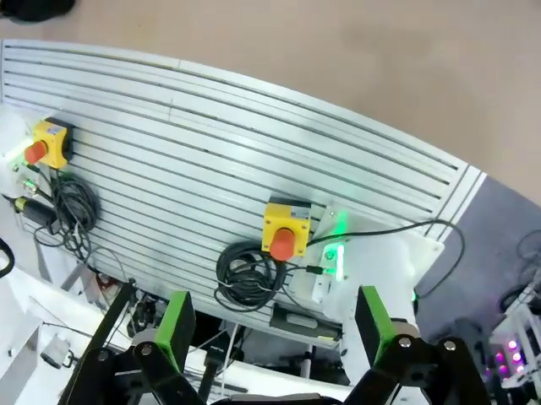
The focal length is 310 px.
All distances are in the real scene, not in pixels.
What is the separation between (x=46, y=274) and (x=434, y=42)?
1.08 m

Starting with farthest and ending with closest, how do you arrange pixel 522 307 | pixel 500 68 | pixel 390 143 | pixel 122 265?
1. pixel 522 307
2. pixel 122 265
3. pixel 390 143
4. pixel 500 68

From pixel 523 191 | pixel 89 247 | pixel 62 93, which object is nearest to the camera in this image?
pixel 523 191

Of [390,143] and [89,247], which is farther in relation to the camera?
[89,247]

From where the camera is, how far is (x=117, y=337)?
72.8 centimetres

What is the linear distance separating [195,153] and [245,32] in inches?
10.76

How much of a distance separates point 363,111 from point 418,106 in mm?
58

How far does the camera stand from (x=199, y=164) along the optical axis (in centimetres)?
51.5

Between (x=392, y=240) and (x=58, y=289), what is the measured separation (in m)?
0.87

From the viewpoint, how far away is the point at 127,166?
1.774 ft

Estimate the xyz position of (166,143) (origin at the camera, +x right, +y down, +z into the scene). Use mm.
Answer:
(-180, -111, 499)

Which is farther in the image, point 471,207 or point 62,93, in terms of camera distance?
point 471,207

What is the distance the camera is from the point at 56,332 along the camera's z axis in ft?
2.75

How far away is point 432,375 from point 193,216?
1.754ft

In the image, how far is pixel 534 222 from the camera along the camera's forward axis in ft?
4.10

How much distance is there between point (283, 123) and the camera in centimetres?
44.7

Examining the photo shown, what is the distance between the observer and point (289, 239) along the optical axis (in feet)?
1.51

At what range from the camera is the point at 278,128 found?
17.84 inches

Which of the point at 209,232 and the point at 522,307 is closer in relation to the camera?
the point at 209,232

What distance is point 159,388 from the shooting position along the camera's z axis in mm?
76

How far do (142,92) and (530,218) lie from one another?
1.83 meters

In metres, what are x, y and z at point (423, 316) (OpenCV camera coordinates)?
(0.996, 0.712, 1.749)

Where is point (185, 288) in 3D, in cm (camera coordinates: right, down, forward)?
(-20.6, 19.7, 70.8)
